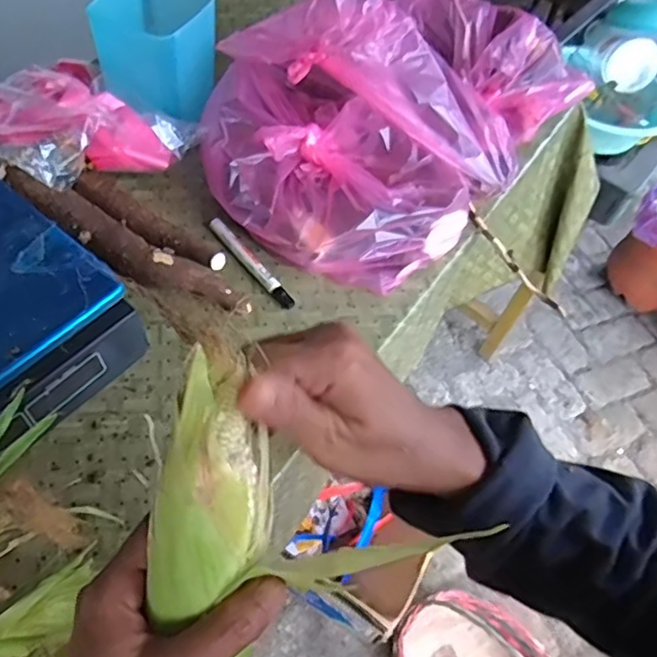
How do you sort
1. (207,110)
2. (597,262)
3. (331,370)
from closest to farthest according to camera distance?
(331,370) < (207,110) < (597,262)

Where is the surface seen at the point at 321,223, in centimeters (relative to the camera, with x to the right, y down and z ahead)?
(-0.8, -11.4, 67.8)

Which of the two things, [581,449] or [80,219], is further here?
[581,449]

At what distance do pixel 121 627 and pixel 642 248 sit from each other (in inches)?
65.93

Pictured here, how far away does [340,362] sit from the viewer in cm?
27.1

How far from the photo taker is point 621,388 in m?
1.67

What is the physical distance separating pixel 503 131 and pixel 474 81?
119 millimetres

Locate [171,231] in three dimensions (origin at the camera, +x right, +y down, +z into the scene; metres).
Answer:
(-0.175, -0.108, 0.685)

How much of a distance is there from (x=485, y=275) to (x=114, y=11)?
0.73 metres

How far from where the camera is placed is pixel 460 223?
29.84 inches

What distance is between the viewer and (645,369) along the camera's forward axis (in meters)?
1.71

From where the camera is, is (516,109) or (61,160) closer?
(61,160)

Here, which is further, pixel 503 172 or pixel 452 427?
pixel 503 172

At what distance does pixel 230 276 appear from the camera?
0.71m

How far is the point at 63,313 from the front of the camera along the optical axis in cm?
53.5

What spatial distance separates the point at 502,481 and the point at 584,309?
5.354ft

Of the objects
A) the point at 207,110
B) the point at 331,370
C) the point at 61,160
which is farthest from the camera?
the point at 207,110

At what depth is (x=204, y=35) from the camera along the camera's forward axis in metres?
0.75

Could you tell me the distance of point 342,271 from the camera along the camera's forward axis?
70.7cm

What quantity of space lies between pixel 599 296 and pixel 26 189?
1.58m

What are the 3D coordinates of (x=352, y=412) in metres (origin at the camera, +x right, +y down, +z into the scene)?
(0.010, 0.036, 0.271)

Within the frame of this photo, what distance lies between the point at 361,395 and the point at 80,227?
19.52 inches

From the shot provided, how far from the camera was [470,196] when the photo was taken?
72.9 centimetres
